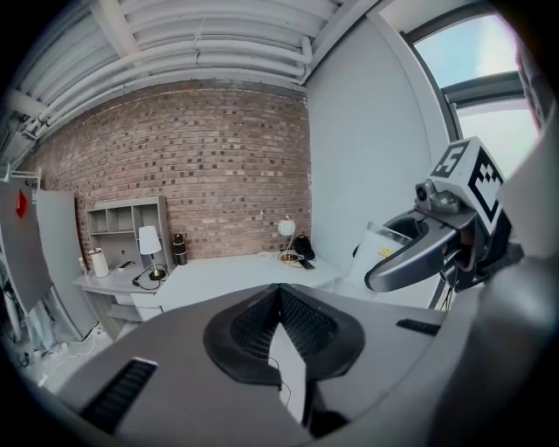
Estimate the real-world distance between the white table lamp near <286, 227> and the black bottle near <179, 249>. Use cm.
Looks like 86.3 centimeters.
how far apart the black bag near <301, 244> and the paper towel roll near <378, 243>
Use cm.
roughly 108.3 centimeters
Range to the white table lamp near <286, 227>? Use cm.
94.0 centimeters.
